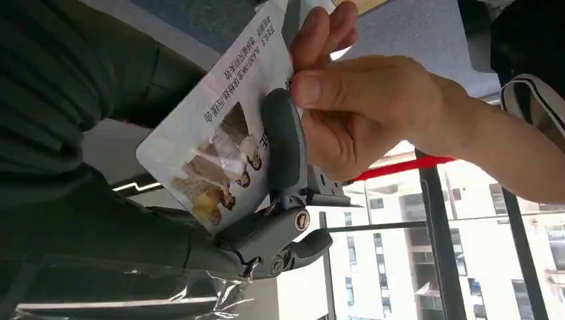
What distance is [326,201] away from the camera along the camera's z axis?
1097 mm
